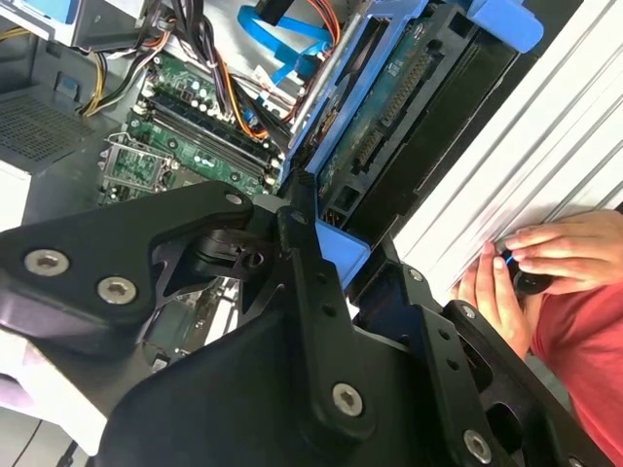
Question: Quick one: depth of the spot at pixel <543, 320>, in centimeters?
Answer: ~74.0 cm.

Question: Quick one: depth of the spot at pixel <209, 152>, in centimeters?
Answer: ~41.9 cm.

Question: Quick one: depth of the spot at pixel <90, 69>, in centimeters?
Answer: ~39.3 cm.

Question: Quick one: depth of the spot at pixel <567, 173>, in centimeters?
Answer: ~44.0 cm.

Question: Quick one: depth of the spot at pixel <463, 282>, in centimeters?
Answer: ~49.2 cm.

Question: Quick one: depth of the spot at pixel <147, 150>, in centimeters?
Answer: ~41.7 cm.

